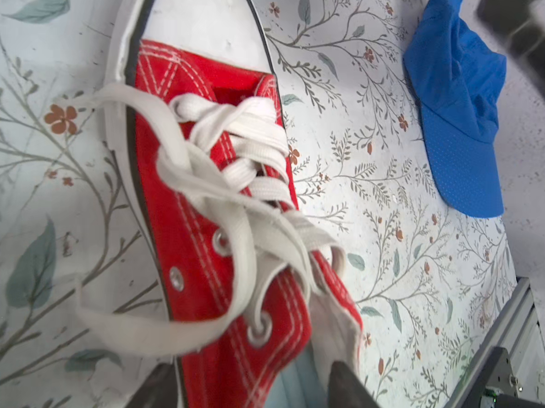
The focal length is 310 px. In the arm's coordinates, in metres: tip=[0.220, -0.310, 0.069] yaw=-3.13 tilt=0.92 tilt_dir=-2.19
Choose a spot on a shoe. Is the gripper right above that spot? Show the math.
Shoe: pixel (195, 133)
Going straight down, the gripper lands at: (178, 346)
Error right in the image ≈ -0.018 m (measured parallel to the ground, though from here the point appears right of the landing spot)
Error up in the image ≈ 0.076 m
Image right, in the arm's axes = (cos(yaw), sin(yaw)) = (cos(-3.13), sin(-3.13)) = (-1.000, -0.012)
Image up, in the arm's axes = (-sin(yaw), cos(yaw)) = (0.012, -1.000)
Move = error right × image right + error up × image up = -0.018 × (-1.000, -0.012) + 0.076 × (0.012, -1.000) = (0.019, -0.076) m
New position = tip + move = (0.220, -0.310) + (0.019, -0.076) = (0.239, -0.386) m
Distance to move = √(0.019² + (-0.076)²) = 0.078 m
Lined up (within 0.02 m)? 0.078 ≥ 0.02, so no
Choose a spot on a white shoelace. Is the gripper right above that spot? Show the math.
White shoelace: pixel (272, 238)
Going straight down, the gripper lands at: (178, 346)
Error right in the image ≈ -0.002 m
Error up in the image ≈ 0.039 m
Image right, in the arm's axes = (cos(yaw), sin(yaw)) = (cos(-3.13), sin(-3.13)) = (-1.000, -0.012)
Image up, in the arm's axes = (-sin(yaw), cos(yaw)) = (0.012, -1.000)
Move = error right × image right + error up × image up = -0.002 × (-1.000, -0.012) + 0.039 × (0.012, -1.000) = (0.002, -0.039) m
New position = tip + move = (0.220, -0.310) + (0.002, -0.039) = (0.222, -0.349) m
Distance to move = √(0.002² + (-0.039)²) = 0.039 m
Lined up (within 0.02 m)? 0.039 ≥ 0.02, so no
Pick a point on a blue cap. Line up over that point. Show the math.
Blue cap: pixel (455, 70)
Going straight down, the gripper lands at: (178, 346)
Error right in the image ≈ 0.281 m
Error up in the image ≈ 0.231 m
Image right, in the arm's axes = (cos(yaw), sin(yaw)) = (cos(-3.13), sin(-3.13)) = (-1.000, -0.012)
Image up, in the arm's axes = (-sin(yaw), cos(yaw)) = (0.012, -1.000)
Move = error right × image right + error up × image up = 0.281 × (-1.000, -0.012) + 0.231 × (0.012, -1.000) = (-0.278, -0.234) m
New position = tip + move = (0.220, -0.310) + (-0.278, -0.234) = (-0.058, -0.544) m
Distance to move = √((-0.278)² + (-0.234)²) = 0.363 m
Already lined up (within 0.02 m)? 0.363 ≥ 0.02, so no
